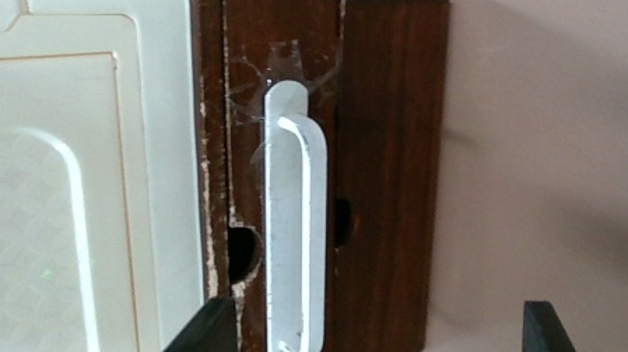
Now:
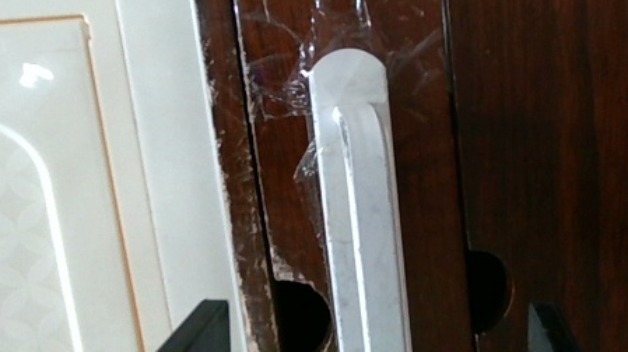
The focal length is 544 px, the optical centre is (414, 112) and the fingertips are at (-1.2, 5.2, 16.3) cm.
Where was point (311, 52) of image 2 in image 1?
[267, 82]
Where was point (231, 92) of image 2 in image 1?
[216, 108]
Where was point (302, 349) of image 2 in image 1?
[238, 269]
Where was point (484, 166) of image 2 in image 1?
[349, 148]
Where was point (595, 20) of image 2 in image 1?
[410, 63]
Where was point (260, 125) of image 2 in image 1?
[233, 128]
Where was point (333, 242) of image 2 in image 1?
[271, 200]
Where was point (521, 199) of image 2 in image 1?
[365, 166]
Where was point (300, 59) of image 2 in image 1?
[260, 86]
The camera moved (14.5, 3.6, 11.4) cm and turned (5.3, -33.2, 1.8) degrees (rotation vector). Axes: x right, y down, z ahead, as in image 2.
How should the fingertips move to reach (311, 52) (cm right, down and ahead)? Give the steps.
In image 1: (267, 82)
Lens distortion: small
Without the rotation = (267, 82) rotated by (-5.3, 33.2, -1.8) degrees = (592, 133)
Shift in x = 592 - 311 = 281 px
Pixels from centre = 592 - 414 = 178 px
Depth = (focal length * move right - pixels from centre * move ahead) / shift = (544 * 14.5 - 178 * 11.4) / 281 = (7888 - 2029.2) / 281 = 5858.8 / 281 = 20.8 cm
Right of the camera = (x - centre x) * depth / focal length = (311 - 414) * 20.8 / 544 = -3.9 cm
Down from the camera = (y - centre y) * depth / focal length = (52 - 112) * 20.8 / 544 = -2.3 cm
From the fingertips = (right, down, depth) - fingertips = (-3.9, -2.3, 20.8) - (-1.2, 5.2, 16.3) = (-2.7, -7.5, 4.5) cm
Is that point where the fingertips would close? no
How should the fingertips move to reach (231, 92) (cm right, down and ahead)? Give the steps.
In image 1: (216, 108)
Lens distortion: small
Without the rotation = (216, 108) rotated by (-5.3, 33.2, -1.8) degrees = (542, 160)
Shift in x = 542 - 231 = 311 px
Pixels from centre = 542 - 414 = 128 px
Depth = (focal length * move right - pixels from centre * move ahead) / shift = (544 * 14.5 - 128 * 11.4) / 311 = (7888 - 1459.2) / 311 = 6428.8 / 311 = 20.7 cm
Right of the camera = (x - centre x) * depth / focal length = (231 - 414) * 20.7 / 544 = -7.0 cm
Down from the camera = (y - centre y) * depth / focal length = (92 - 112) * 20.7 / 544 = -0.8 cm
From the fingertips = (right, down, depth) - fingertips = (-7.0, -0.8, 20.7) - (-1.2, 5.2, 16.3) = (-5.8, -6.0, 4.4) cm
Is that point where the fingertips would close? no
